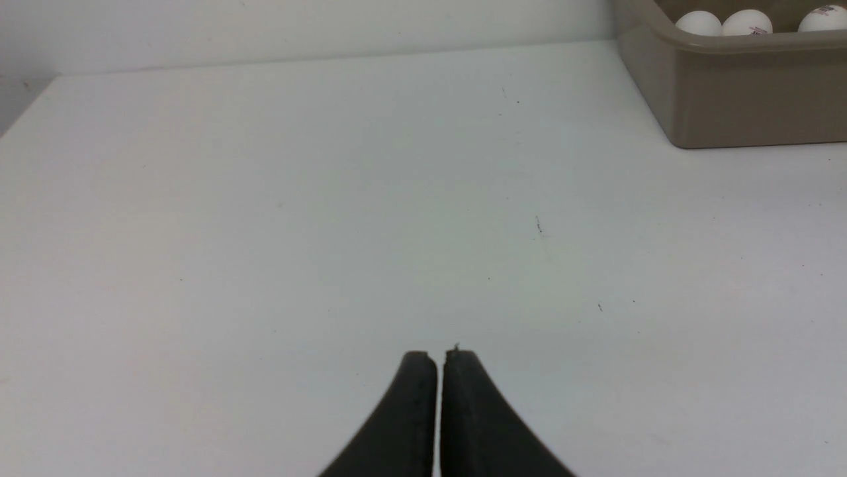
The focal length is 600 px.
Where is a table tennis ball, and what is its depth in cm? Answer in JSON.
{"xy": [748, 22], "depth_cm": 47.1}
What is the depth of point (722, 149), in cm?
41.7
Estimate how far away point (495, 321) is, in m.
0.308
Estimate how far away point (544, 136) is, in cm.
43.9
